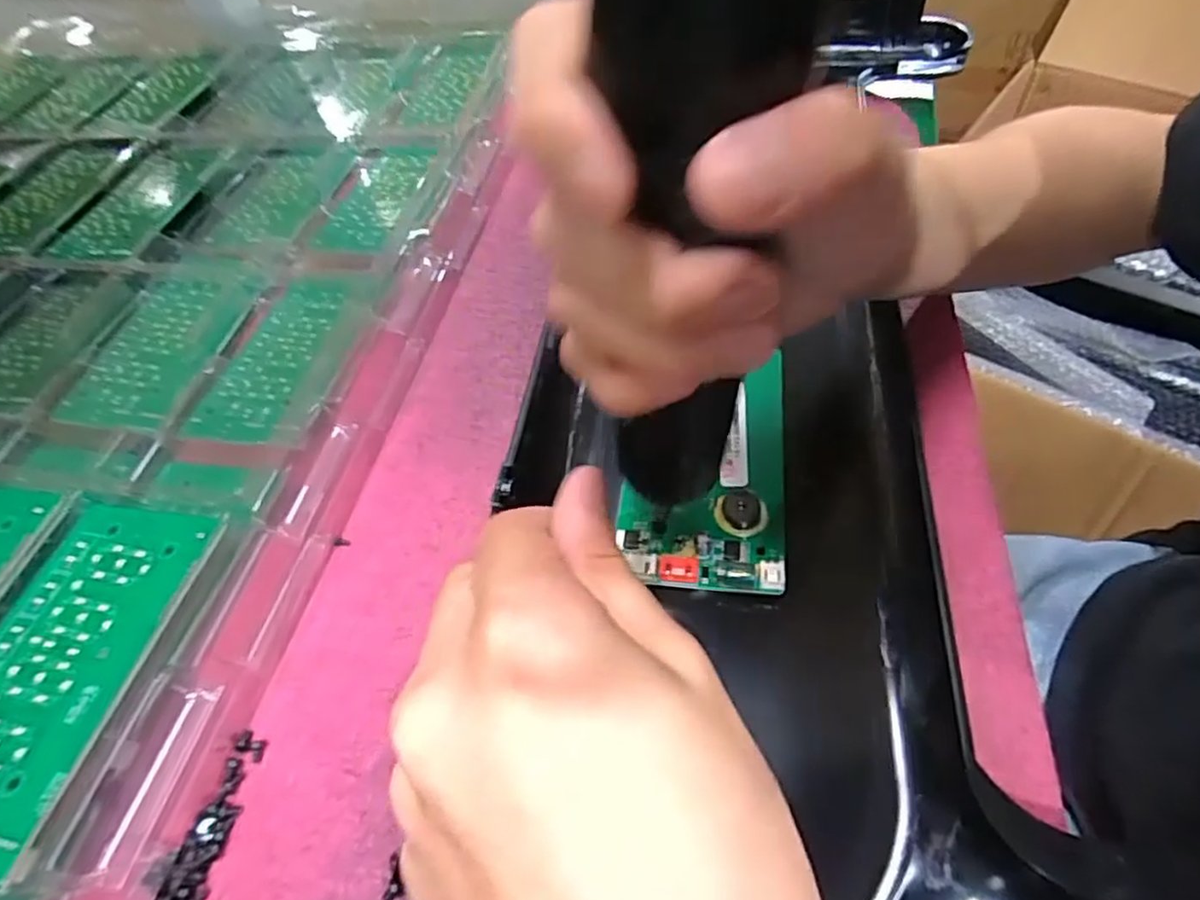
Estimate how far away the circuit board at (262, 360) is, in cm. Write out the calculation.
Edge pixels: (349, 279), (222, 442)
Real span: about 9.6 cm
Span in pixels = sqrt((349 - 222)^2 + (442 - 279)^2) = 207 px
Focal length: about 680 px
Distance from the camera = focal length * real span / span in pixels = 680 * 9.6 / 207 = 31.5 cm
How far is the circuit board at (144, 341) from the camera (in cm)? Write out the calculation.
Edge pixels: (223, 268), (100, 427)
Real span: about 9.6 cm
Span in pixels = sqrt((223 - 100)^2 + (427 - 268)^2) = 201 px
Distance from the camera = focal length * real span / span in pixels = 680 * 9.6 / 201 = 32.5 cm
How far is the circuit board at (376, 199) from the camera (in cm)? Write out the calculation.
Edge pixels: (411, 144), (344, 253)
Real span: about 7.3 cm
Span in pixels = sqrt((411 - 344)^2 + (253 - 144)^2) = 128 px
Distance from the camera = focal length * real span / span in pixels = 680 * 7.3 / 128 = 38.8 cm
